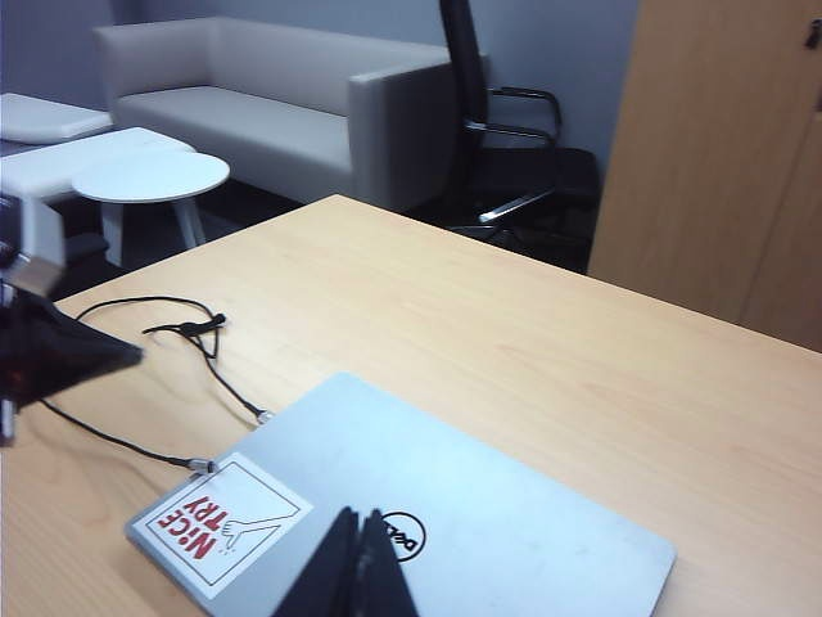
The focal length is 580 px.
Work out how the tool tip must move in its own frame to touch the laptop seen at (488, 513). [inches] right by 2.2, then down by 10.8, then forward by 8.9
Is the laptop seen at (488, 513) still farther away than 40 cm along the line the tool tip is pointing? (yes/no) no
